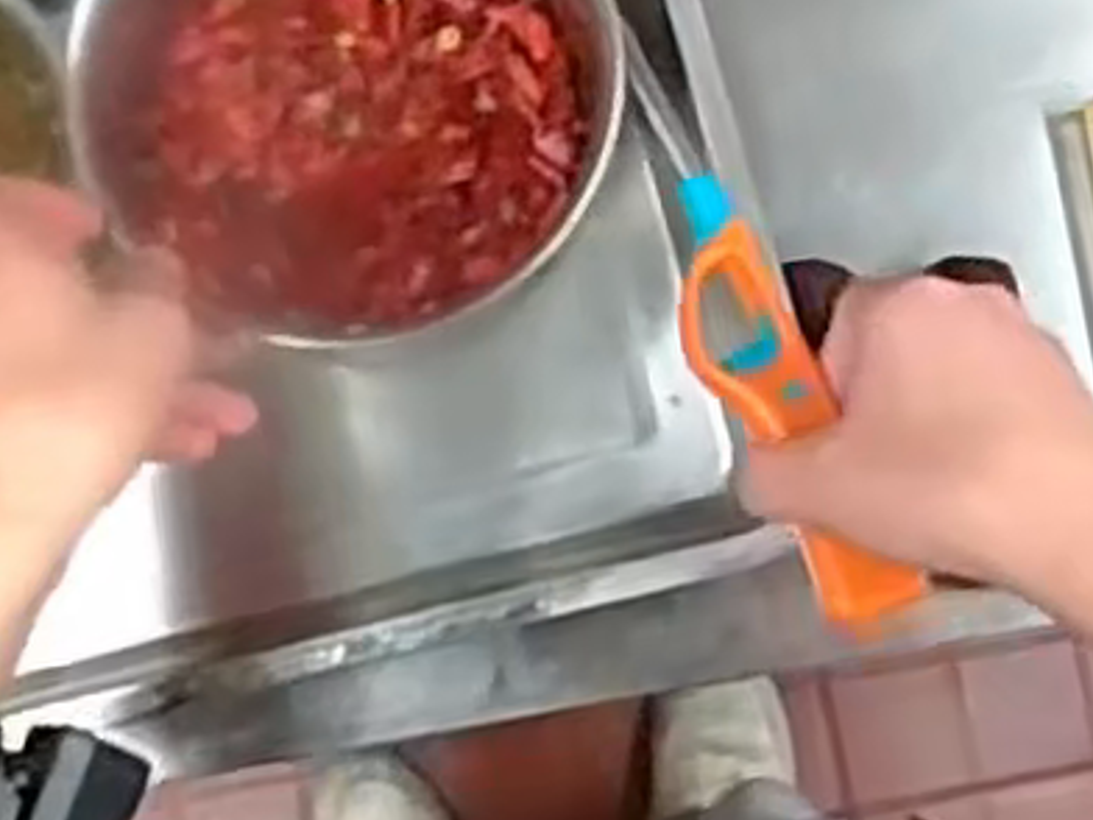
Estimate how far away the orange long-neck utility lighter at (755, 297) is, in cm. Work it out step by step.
Edge pixels: (624, 40), (896, 618)
Physical span ~ 21.2 cm
Apparent span = sqrt((896 - 624)**2 + (618 - 40)**2) = 639 px
Focal length ~ 1870 px
Depth = focal length * physical span / apparent span = 1870 * 21.2 / 639 = 62.0 cm
